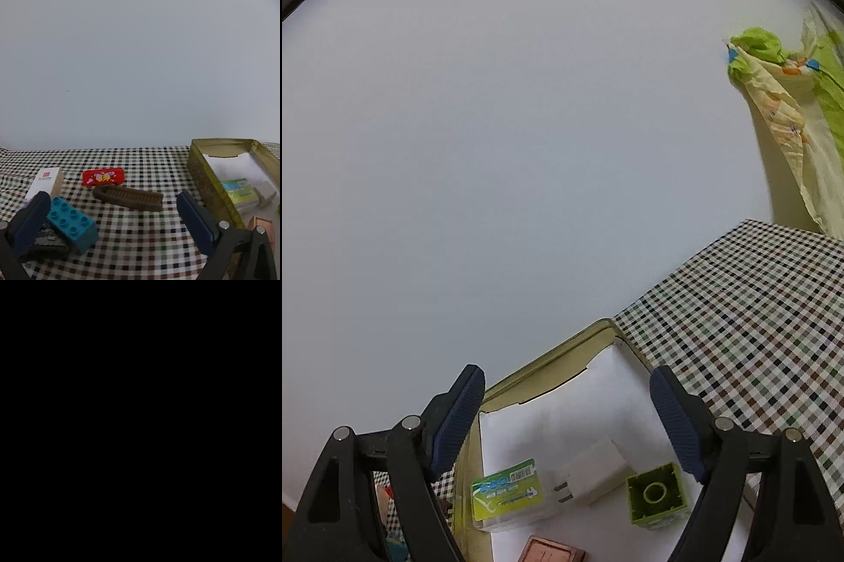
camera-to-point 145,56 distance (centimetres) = 27.8
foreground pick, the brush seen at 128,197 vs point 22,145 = brush seen at 128,197
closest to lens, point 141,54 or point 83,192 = point 83,192
